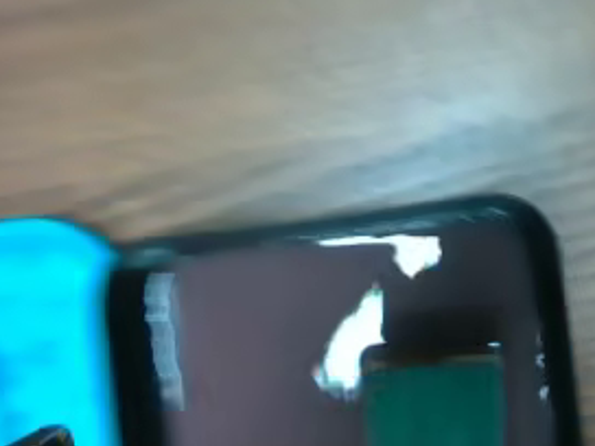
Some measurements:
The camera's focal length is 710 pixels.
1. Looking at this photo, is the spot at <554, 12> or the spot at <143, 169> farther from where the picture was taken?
spot at <143, 169>
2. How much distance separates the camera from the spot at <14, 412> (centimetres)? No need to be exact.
36
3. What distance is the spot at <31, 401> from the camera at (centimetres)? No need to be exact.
35
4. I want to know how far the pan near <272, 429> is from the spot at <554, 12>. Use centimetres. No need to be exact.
23
